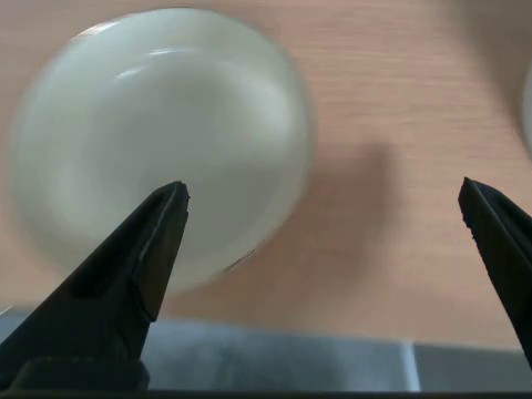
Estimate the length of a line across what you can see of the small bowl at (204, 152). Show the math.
Actual size ≈ 15.4 cm
Edges: (16, 120), (309, 171)
Size in the image = √((309 − 16)² + (171 − 120)²) = 297 px
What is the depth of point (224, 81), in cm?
21.2
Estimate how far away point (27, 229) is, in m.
0.17
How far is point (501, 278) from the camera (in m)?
0.10
